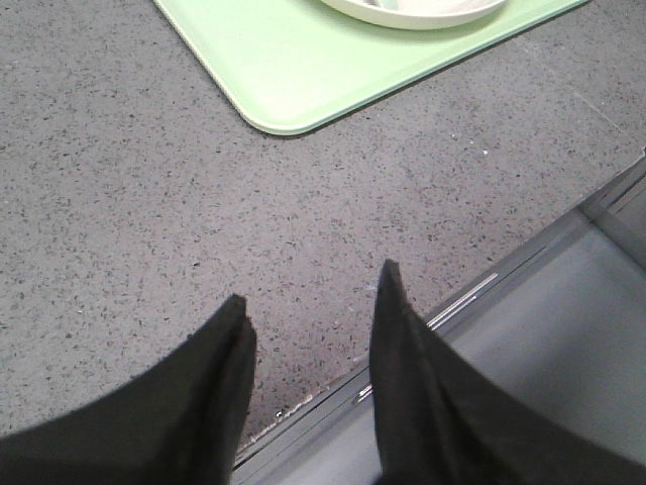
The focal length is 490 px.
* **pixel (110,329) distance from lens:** 26.3 centimetres
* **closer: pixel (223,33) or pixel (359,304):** pixel (359,304)
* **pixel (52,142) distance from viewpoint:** 31.9 centimetres
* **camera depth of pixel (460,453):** 7.2 centimetres
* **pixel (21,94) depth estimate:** 33.6 centimetres
